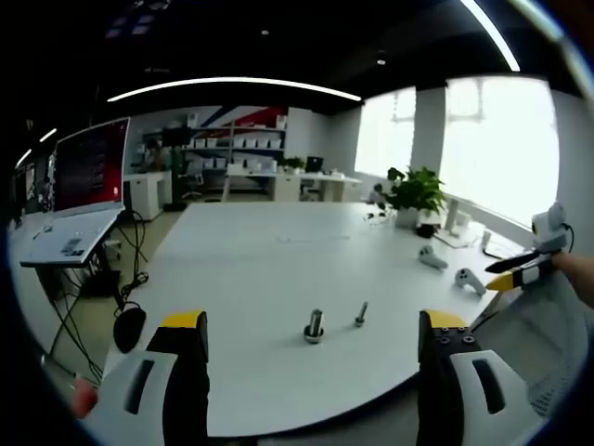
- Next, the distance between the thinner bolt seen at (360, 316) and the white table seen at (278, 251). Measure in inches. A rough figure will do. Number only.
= 14
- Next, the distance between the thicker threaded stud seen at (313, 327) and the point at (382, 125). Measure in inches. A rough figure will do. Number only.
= 166
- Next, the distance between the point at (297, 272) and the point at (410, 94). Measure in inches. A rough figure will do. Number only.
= 150
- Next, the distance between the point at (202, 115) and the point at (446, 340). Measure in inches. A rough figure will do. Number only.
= 246
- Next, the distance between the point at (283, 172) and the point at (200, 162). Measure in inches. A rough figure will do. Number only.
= 108
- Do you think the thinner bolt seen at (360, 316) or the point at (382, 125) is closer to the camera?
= thinner bolt seen at (360, 316)
